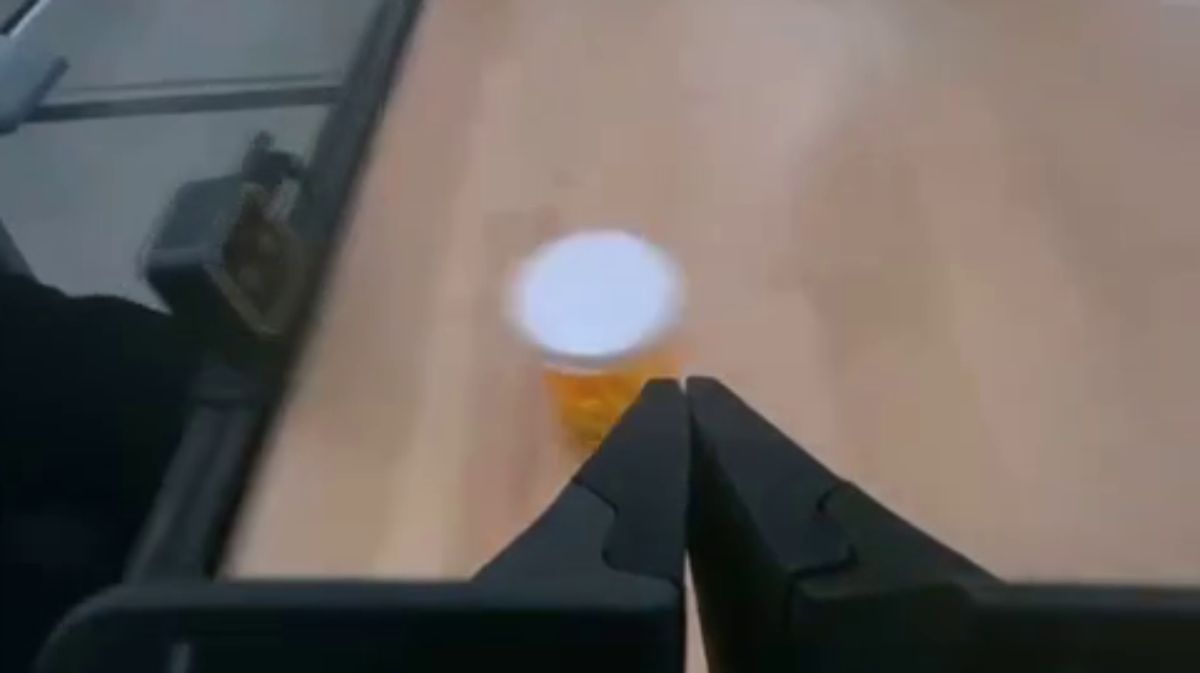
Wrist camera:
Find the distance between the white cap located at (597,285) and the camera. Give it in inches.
8.7
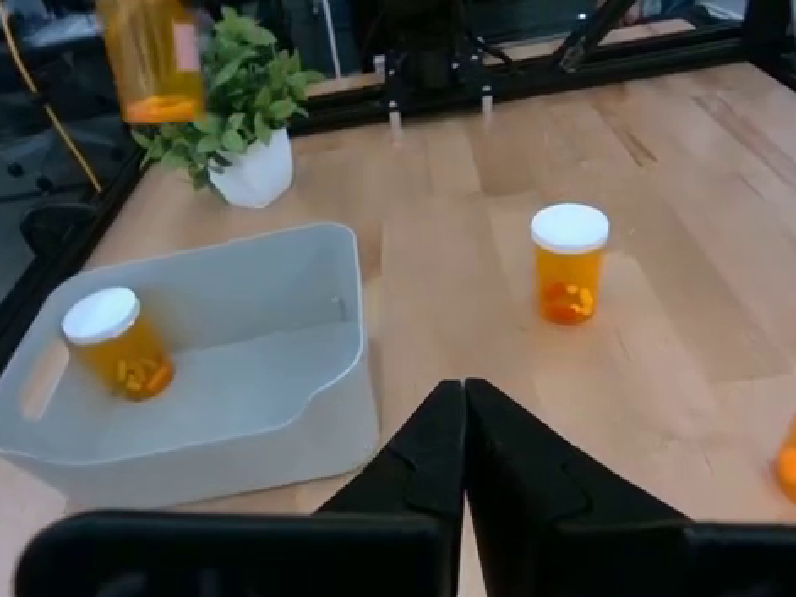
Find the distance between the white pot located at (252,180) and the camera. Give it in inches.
19.6
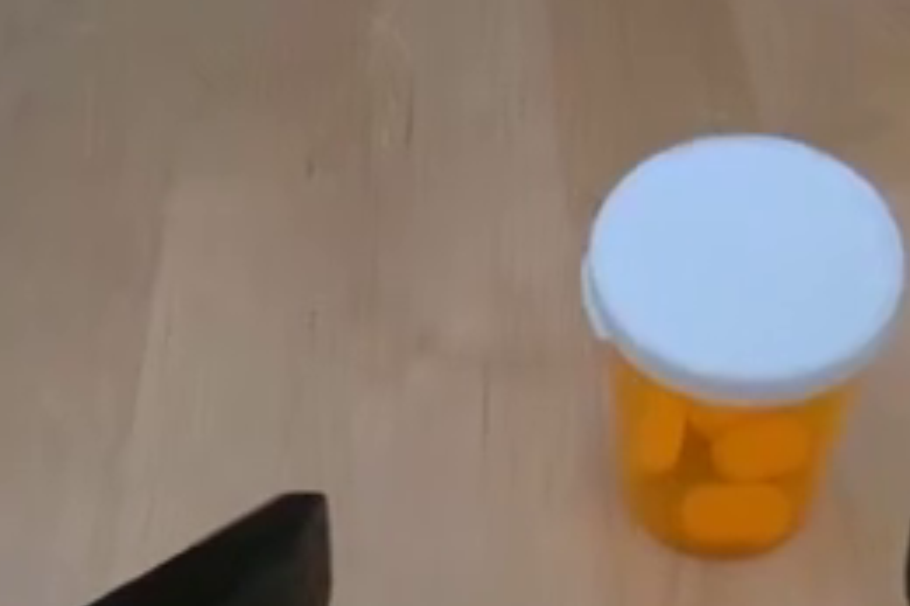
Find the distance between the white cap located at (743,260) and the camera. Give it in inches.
6.5
